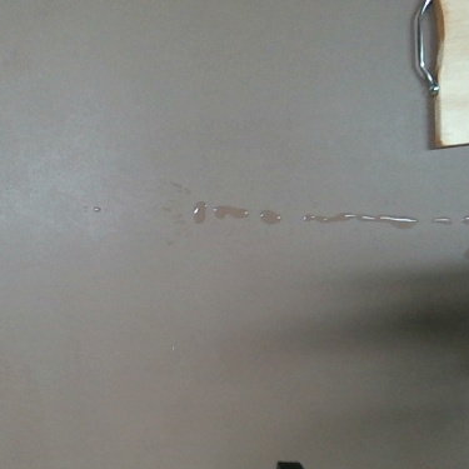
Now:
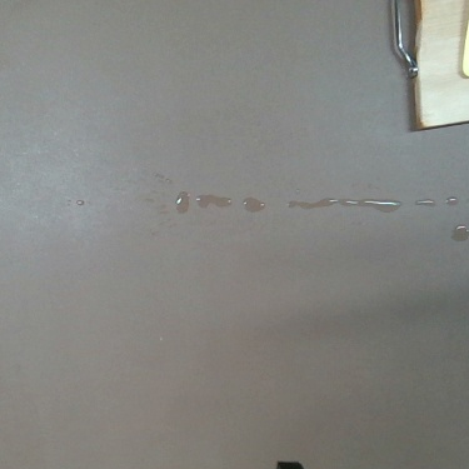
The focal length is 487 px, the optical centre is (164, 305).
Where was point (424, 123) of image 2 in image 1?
[443, 141]
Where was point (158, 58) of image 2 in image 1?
[180, 68]
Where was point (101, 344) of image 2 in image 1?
[113, 351]
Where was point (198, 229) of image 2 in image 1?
[214, 239]
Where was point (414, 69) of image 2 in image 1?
[435, 88]
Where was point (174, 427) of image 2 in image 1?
[183, 437]
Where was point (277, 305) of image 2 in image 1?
[290, 318]
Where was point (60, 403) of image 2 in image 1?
[69, 409]
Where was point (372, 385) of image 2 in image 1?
[382, 401]
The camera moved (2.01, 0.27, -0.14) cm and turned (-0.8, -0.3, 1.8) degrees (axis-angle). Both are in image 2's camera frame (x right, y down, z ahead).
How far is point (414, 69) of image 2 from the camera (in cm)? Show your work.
Same point in image 1: (435, 88)
Lens distortion: small
Without the rotation = (435, 88) rotated by (0.8, 0.3, -1.8) degrees = (433, 71)
Parallax in x = 433 - 414 = 19 px
Pixels from centre = 433 - 164 = 269 px
Depth = (focal length × move right - pixels from centre × move ahead) / parallax = (487 × 2.01 - 269 × (-0.14)) / 19 = (978.87 - (-37.66)) / 19 = 1016.53 / 19 = 53.5 cm
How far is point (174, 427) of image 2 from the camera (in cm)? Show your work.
Same point in image 1: (183, 437)
Lens distortion: small
Without the rotation = (183, 437) rotated by (0.8, 0.3, -1.8) degrees = (189, 429)
Parallax in x = 189 - 174 = 15 px
Pixels from centre = 189 - 164 = 25 px
Depth = (focal length × move right - pixels from centre × move ahead) / parallax = (487 × 2.01 - 25 × (-0.14)) / 15 = (978.87 - (-3.5)) / 15 = 982.37 / 15 = 65.5 cm
